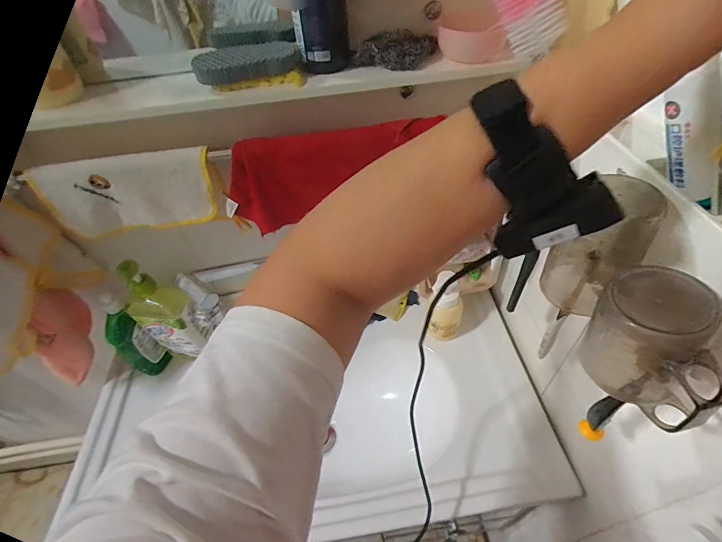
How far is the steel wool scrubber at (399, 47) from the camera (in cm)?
44.5
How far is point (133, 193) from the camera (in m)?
0.519
